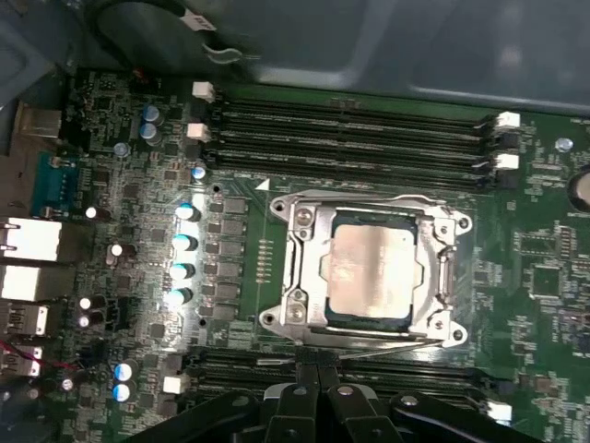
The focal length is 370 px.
How far away does point <330, 275> sit from the point where this was shot? [metres]

Somewhere near 0.177 metres.

Give me the depth of point <143, 410>. [metres]

Maybe 0.176 metres.

how far apart point <143, 410> and point <125, 257>
[metres]

It comes to 0.075 metres.

Give me the depth of point <125, 257>. [metres]

I'd estimate 0.182 metres.

